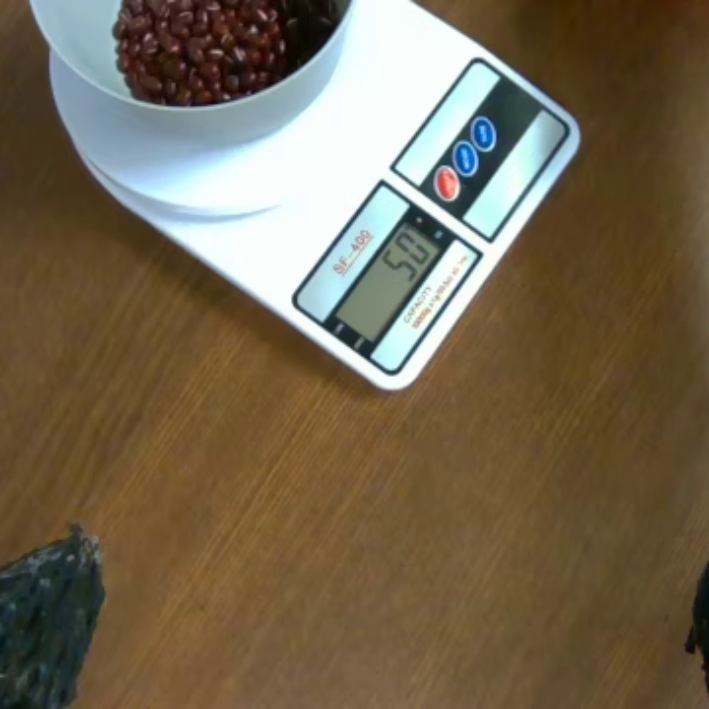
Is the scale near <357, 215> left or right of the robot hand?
Left
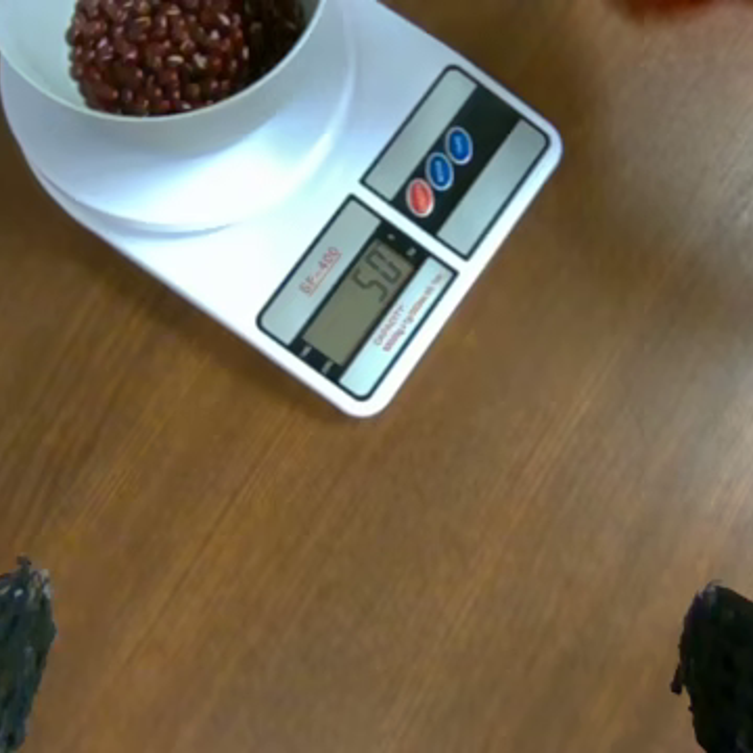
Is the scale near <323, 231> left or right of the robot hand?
Left
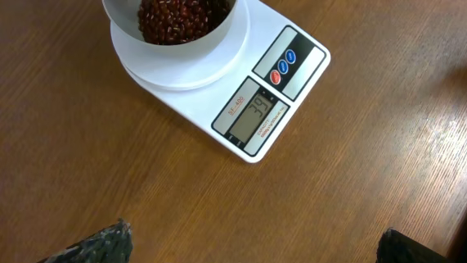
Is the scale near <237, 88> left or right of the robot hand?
Left
